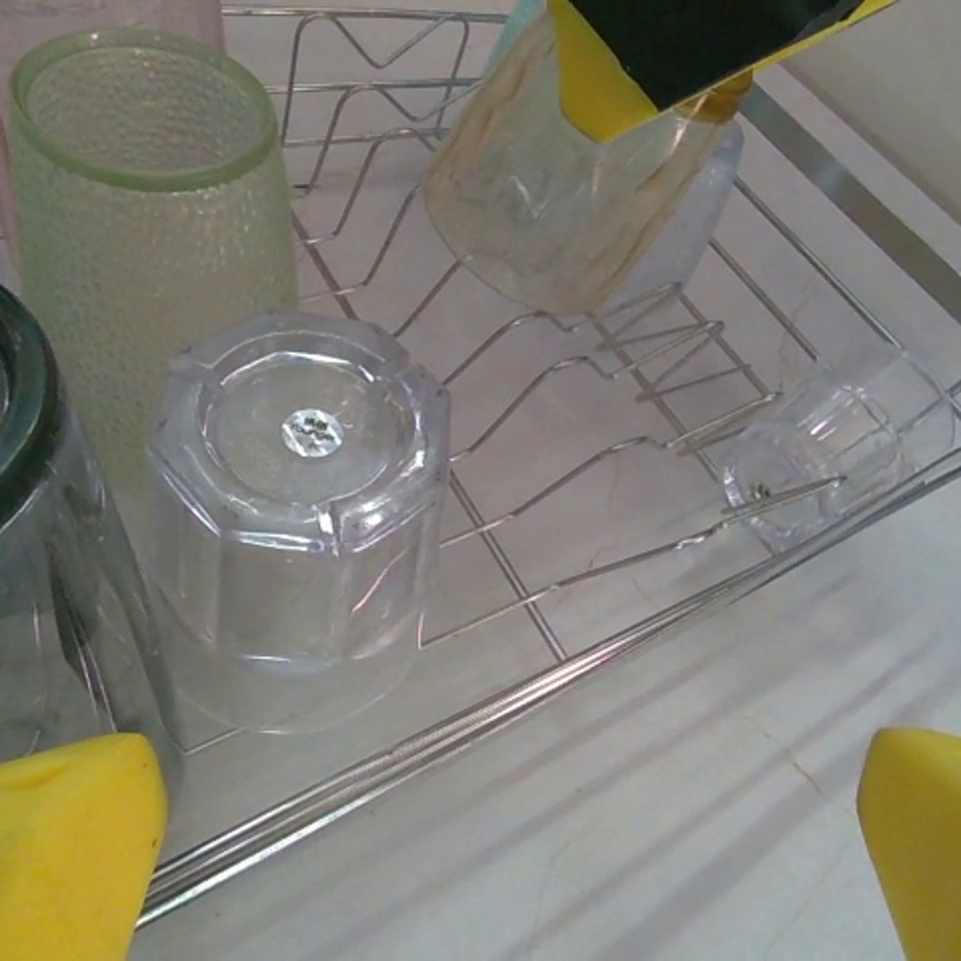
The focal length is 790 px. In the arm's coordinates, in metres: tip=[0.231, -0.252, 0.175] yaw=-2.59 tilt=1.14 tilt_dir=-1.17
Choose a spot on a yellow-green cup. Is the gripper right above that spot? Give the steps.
Yellow-green cup: pixel (157, 261)
Going straight down, the gripper lands at: (336, 950)
Error right in the picture ≈ -0.072 m
Error up in the picture ≈ 0.124 m
Picture right, in the arm's axes = (cos(yaw), sin(yaw)) = (cos(-2.59), sin(-2.59)) = (-0.852, -0.524)
Picture up, in the arm's axes = (-sin(yaw), cos(yaw)) = (0.524, -0.852)
Move = error right · picture right + error up · picture up = -0.072 · (-0.852, -0.524) + 0.124 · (0.524, -0.852) = (0.126, -0.068) m
Target = tip + move = (0.231, -0.252) + (0.126, -0.068) = (0.357, -0.320) m
Distance to move = √(0.126² + (-0.068)²) = 0.143 m
Lined up (within 0.02 m)? 0.143 ≥ 0.02, so no
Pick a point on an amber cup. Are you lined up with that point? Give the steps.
Amber cup: pixel (577, 201)
Going straight down, the gripper lands at: (336, 950)
Error right in the picture ≈ 0.029 m
Error up in the picture ≈ 0.166 m
Picture right, in the arm's axes = (cos(yaw), sin(yaw)) = (cos(-2.59), sin(-2.59)) = (-0.852, -0.524)
Picture up, in the arm's axes = (-sin(yaw), cos(yaw)) = (0.524, -0.852)
Move = error right · picture right + error up · picture up = 0.029 · (-0.852, -0.524) + 0.166 · (0.524, -0.852) = (0.062, -0.157) m
Target = tip + move = (0.231, -0.252) + (0.062, -0.157) = (0.293, -0.409) m
Distance to move = √(0.062² + (-0.157)²) = 0.169 m
Lined up (within 0.02 m)? 0.169 ≥ 0.02, so no
